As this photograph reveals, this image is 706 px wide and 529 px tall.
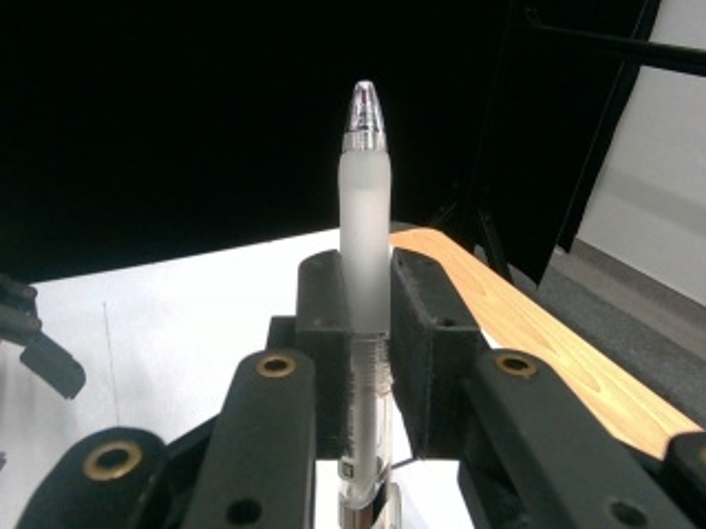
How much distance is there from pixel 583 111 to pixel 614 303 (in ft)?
2.666

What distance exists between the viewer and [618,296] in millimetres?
1651

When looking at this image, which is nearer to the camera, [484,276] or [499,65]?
[484,276]

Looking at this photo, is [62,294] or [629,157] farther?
[629,157]

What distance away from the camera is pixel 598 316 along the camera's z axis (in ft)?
5.107

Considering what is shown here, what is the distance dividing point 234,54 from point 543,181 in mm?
791

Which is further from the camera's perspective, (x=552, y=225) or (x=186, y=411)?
(x=552, y=225)

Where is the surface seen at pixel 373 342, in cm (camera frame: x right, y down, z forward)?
(0.4, 1.5, 9.4)

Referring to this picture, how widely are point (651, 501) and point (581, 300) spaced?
172.6cm

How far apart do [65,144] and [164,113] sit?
174mm

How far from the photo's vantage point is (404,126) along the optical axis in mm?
1184

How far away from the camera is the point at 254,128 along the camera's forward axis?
37.37 inches

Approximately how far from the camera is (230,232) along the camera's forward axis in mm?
1033

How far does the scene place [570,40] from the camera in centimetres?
103.0

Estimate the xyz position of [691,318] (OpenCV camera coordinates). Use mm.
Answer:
(1037, 166, 1531)

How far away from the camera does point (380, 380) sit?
3.66 inches

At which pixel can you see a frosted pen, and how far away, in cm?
[365, 210], 9.1 cm

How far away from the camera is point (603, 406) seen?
1.270 ft
